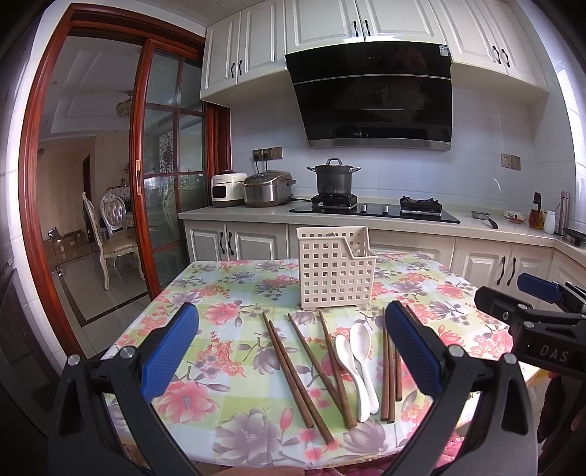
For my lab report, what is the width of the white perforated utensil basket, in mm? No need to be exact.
Something like 144 mm.
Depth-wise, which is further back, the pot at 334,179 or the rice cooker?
The rice cooker is further.
